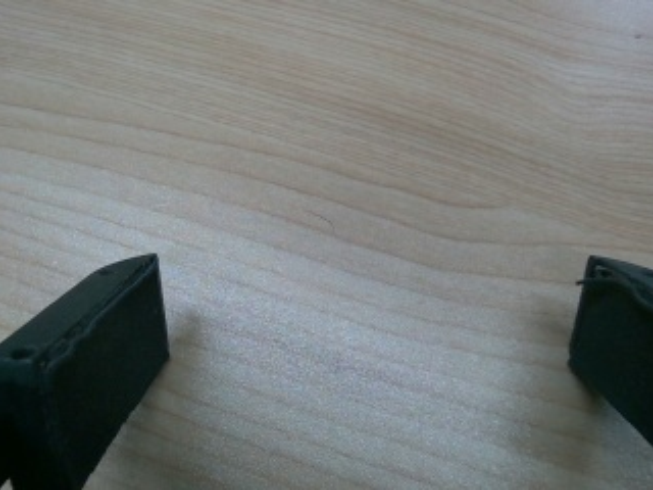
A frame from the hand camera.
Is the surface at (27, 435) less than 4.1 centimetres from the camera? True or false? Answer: false
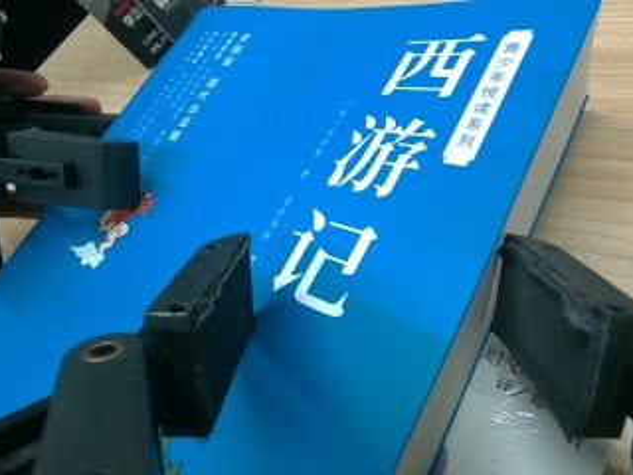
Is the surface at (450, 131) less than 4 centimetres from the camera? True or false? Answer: false
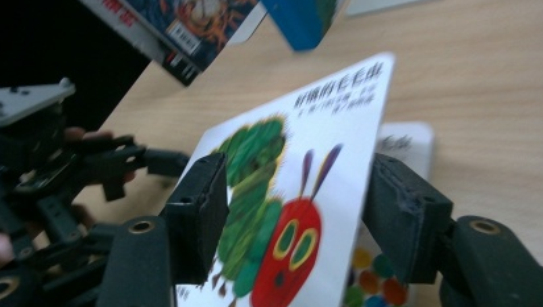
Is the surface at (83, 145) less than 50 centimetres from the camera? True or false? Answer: true
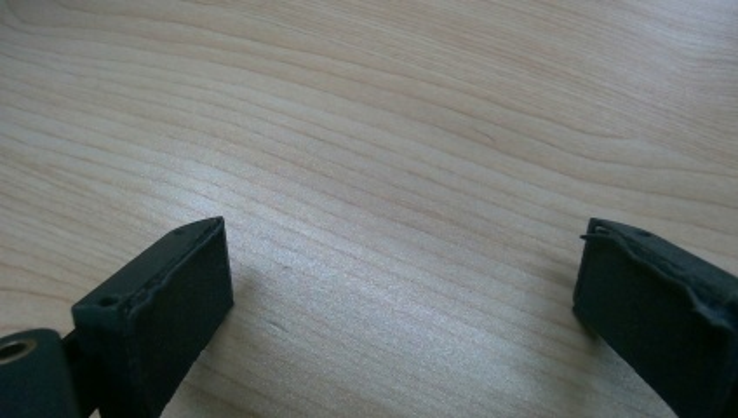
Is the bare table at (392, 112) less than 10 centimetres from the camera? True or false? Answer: false
